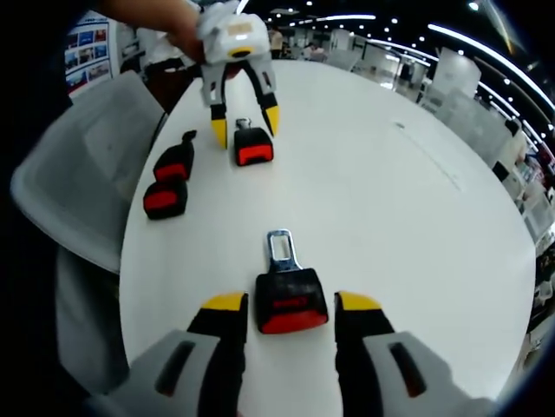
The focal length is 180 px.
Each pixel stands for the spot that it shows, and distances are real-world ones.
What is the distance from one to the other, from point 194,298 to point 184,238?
0.064 metres

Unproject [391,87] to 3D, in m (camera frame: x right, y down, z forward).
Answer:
(3.109, -3.612, 3.671)

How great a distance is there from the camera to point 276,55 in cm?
319.3

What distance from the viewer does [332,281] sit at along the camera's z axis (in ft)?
0.492

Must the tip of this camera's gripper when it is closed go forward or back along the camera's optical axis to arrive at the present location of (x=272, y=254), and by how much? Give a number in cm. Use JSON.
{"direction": "forward", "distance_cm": 2.7}

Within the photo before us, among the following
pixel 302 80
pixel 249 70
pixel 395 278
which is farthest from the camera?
pixel 302 80

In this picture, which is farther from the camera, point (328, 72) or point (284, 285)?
point (328, 72)

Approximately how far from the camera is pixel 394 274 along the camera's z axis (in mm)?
152

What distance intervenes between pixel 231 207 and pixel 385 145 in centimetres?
30.8

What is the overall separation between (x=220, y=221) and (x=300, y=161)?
0.455 feet

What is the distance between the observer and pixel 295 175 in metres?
0.231

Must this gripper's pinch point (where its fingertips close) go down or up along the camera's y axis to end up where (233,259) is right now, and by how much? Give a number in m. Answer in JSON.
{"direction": "up", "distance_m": 0.020}

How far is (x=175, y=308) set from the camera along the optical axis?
0.409ft

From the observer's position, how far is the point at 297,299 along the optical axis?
11.3cm

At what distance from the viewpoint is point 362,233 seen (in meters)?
0.181

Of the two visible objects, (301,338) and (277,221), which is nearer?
(301,338)

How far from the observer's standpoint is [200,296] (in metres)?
0.135

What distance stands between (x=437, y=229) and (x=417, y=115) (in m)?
0.666

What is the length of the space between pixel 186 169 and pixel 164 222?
0.074 m

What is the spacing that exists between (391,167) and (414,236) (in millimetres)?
134

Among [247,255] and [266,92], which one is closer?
[247,255]

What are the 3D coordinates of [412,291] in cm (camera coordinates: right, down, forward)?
(13.0, 7.9, 14.0)

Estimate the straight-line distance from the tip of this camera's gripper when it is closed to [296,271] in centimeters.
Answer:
2.0

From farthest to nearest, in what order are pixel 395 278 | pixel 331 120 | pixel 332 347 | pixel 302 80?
pixel 302 80
pixel 331 120
pixel 395 278
pixel 332 347

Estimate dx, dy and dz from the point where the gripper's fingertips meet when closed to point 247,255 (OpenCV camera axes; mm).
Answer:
(-37, -23, 37)

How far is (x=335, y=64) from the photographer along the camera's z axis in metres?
1.252

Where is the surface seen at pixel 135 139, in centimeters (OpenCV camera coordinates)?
(-30.4, -15.1, 26.4)
